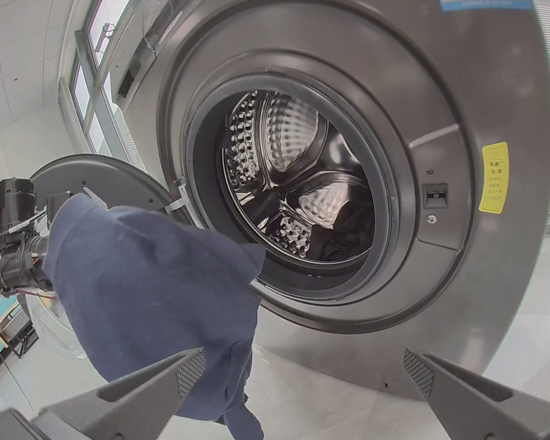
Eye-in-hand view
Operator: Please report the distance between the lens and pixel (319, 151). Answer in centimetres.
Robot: 49.2 cm.
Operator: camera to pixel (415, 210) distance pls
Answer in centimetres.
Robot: 16.6 cm.
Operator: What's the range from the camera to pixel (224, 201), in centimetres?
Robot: 40.3 cm.
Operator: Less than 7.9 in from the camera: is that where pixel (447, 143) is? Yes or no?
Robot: Yes.
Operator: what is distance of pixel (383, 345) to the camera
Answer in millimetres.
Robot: 268 mm.
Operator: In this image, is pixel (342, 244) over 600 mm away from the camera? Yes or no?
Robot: No.
